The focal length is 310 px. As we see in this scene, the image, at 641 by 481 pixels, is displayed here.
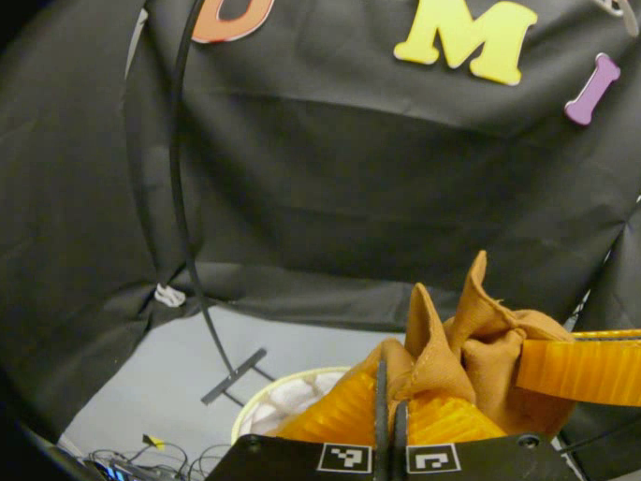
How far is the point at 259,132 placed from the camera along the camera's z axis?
2.435ft

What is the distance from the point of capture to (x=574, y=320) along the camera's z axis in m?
0.928

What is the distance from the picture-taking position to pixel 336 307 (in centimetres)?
100.9

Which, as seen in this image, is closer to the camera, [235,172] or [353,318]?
[235,172]

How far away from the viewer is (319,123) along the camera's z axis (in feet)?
2.311

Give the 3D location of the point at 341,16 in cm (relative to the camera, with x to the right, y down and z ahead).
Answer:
(-0.3, -59.4, 52.6)

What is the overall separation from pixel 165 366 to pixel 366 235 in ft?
2.861

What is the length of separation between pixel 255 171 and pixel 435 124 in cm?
49.5

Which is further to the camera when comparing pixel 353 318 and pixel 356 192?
pixel 353 318

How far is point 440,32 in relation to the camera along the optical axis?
503 mm

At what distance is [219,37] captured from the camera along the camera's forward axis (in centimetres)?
58.2

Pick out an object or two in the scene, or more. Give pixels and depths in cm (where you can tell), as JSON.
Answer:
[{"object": "brown garment", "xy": [485, 342]}, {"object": "hamper", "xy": [284, 402], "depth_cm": 49.5}]

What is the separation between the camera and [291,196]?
2.769 ft

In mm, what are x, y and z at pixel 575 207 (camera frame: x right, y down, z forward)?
(765, -118, 677)

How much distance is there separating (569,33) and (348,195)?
0.808 metres

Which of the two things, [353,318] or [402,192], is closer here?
[402,192]

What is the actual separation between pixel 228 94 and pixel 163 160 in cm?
31.6

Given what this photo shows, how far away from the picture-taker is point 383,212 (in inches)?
32.88
